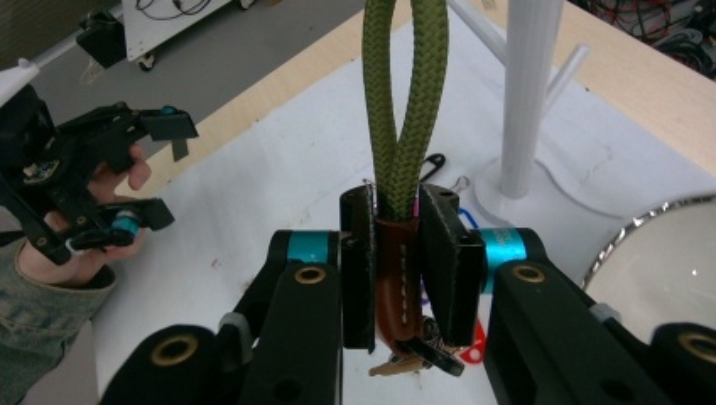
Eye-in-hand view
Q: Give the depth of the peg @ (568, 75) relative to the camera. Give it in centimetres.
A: approximately 20.5 centimeters
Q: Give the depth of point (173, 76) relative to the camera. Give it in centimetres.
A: approximately 158.0 centimeters
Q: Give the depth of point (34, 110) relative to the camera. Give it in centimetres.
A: approximately 25.7 centimeters
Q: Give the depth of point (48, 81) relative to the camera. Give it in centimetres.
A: approximately 192.1 centimeters
